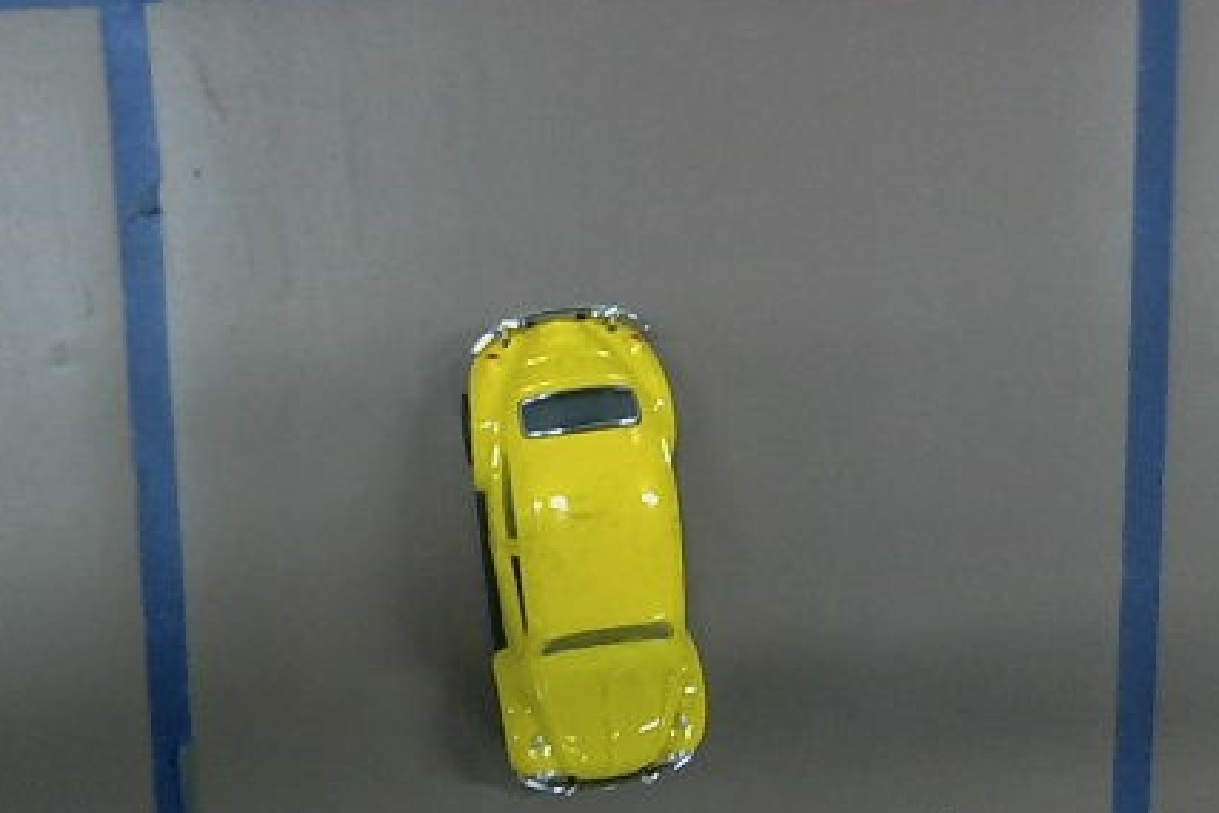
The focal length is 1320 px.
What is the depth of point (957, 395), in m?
0.302
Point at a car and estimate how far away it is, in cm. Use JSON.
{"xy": [569, 406], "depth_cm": 27.8}
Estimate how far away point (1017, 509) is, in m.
0.307
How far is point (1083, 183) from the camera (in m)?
0.296
